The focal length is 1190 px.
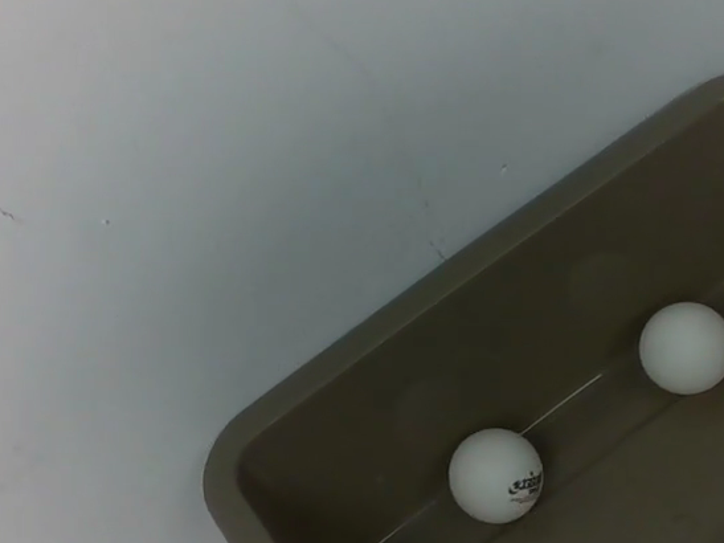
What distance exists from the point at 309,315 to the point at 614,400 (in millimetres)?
157

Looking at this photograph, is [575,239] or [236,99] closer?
[236,99]

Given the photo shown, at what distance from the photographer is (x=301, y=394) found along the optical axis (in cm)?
46.6

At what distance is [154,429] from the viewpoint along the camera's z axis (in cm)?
45.2

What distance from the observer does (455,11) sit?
43.3 cm

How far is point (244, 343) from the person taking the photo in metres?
0.46

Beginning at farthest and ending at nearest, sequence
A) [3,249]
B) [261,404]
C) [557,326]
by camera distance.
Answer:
[557,326] > [261,404] > [3,249]

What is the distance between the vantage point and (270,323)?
0.46m

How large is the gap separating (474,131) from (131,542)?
0.21m

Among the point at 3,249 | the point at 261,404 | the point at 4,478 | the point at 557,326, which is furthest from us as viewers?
the point at 557,326

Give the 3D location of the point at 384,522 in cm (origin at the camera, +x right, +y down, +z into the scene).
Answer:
(1.0, 11.0, 51.6)

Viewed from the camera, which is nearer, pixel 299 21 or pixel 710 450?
pixel 299 21

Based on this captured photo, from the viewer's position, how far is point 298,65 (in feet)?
1.33

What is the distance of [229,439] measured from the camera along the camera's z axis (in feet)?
1.52

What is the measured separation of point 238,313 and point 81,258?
71 mm

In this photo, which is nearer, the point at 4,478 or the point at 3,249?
the point at 3,249

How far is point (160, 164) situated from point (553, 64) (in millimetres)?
170

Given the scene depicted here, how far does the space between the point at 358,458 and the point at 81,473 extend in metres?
0.11

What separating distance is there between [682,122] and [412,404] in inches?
6.51

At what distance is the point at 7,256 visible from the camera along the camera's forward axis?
1.243 ft

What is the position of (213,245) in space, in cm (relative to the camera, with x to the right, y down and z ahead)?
(-5.2, -0.9, 42.4)

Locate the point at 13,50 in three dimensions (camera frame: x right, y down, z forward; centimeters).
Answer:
(-9.7, -6.1, 34.6)

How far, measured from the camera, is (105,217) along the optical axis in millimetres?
392
